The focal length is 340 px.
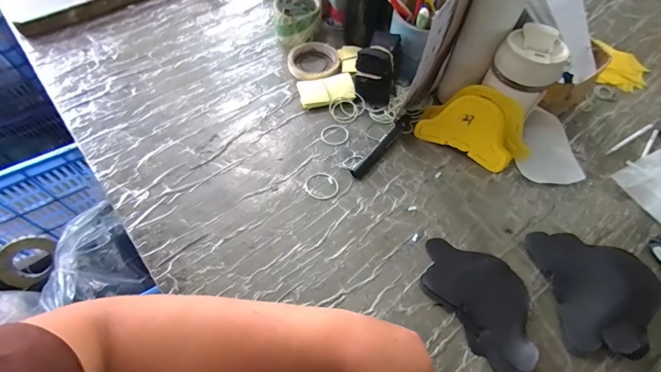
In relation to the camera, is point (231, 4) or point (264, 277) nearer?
point (264, 277)

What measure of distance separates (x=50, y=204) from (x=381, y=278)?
816 millimetres

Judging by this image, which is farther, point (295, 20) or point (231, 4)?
point (231, 4)

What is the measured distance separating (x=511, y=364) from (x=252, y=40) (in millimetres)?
662

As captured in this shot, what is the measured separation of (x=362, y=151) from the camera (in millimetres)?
529

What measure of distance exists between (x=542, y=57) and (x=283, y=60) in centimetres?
41.7

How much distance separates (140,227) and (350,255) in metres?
0.276

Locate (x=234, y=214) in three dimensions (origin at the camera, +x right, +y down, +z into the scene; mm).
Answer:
(-131, 39, 468)

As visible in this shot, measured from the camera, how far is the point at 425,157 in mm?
525

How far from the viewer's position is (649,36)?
0.657m

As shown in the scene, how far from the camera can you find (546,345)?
0.387 metres

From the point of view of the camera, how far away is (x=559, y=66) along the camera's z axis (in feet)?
1.372

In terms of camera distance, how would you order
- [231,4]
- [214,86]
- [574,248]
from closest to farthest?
1. [574,248]
2. [214,86]
3. [231,4]

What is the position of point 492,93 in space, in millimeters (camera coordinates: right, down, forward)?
(224, -128, 475)

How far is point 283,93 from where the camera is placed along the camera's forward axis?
1.933 feet

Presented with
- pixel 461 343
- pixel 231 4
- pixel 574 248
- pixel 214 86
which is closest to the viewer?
pixel 461 343

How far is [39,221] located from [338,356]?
2.912ft

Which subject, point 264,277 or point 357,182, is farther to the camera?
point 357,182

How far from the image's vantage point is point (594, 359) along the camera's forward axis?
378 mm

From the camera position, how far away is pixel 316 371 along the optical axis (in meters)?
0.286

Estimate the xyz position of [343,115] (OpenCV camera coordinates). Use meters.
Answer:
(0.022, -0.117, 0.564)

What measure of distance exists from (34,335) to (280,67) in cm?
51.9

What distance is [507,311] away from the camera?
15.67 inches
